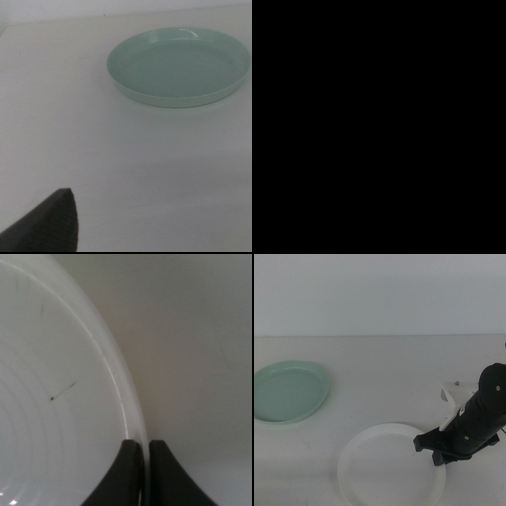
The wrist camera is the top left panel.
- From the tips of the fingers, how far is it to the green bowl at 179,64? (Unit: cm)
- It measures 33.7 centimetres.
